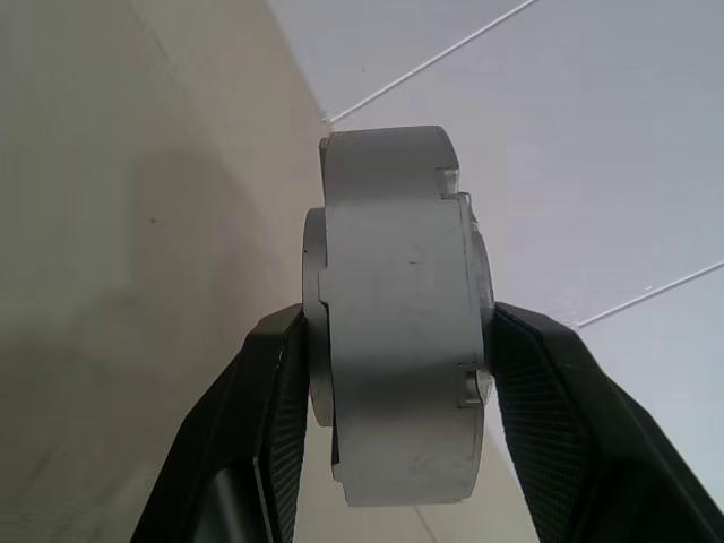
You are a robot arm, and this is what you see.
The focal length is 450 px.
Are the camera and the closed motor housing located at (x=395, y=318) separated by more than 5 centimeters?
Yes.

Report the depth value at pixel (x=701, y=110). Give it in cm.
44.5 centimeters.

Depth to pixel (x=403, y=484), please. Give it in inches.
3.6 inches.

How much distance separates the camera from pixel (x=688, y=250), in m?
0.479 meters.

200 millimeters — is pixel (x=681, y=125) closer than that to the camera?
No.

